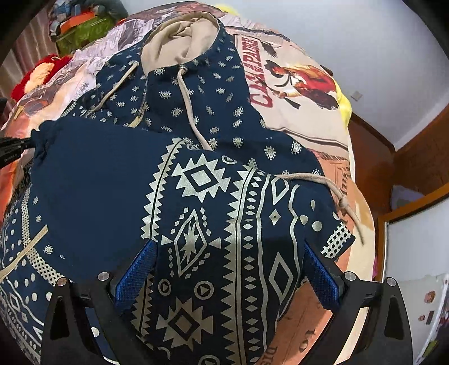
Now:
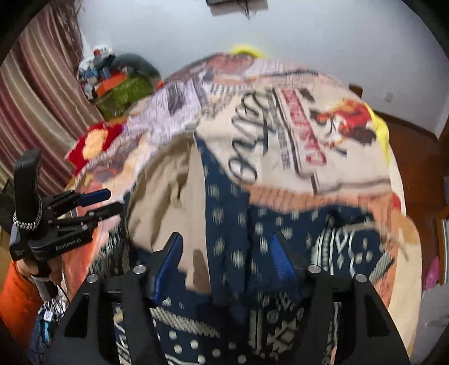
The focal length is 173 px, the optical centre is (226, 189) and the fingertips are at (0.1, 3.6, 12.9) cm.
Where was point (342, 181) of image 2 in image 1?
[287, 128]
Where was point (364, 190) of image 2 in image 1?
[314, 146]
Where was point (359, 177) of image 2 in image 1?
[310, 133]
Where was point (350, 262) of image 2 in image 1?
[291, 223]
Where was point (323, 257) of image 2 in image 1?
[249, 202]
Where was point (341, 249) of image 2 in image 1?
[278, 201]
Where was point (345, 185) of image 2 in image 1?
[291, 133]
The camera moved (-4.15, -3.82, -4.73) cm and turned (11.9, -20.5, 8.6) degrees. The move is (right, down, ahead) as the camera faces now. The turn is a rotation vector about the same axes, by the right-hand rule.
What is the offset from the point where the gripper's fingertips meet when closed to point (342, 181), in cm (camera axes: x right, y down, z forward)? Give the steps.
Match in image 1: (287, 128)
Lens distortion: too large to triangulate
Depth by eye: about 21.0 cm
Right of the camera: about 16.9 cm
Down from the camera: about -1.1 cm
From the fingertips = (right, down, depth) - fingertips = (16.9, -1.1, 21.0) - (0.1, 3.6, 12.9) = (16.8, -4.7, 8.1) cm
Between the fingers? no
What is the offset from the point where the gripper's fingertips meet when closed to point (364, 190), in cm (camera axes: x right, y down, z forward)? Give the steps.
Match in image 1: (314, 146)
Lens distortion: too large to triangulate
Depth by eye: about 18.7 cm
Right of the camera: about 19.6 cm
Down from the camera: about 0.2 cm
From the fingertips = (right, down, depth) - fingertips = (19.6, 0.2, 18.7) - (0.1, 3.6, 12.9) = (19.5, -3.4, 5.8) cm
Between the fingers? no
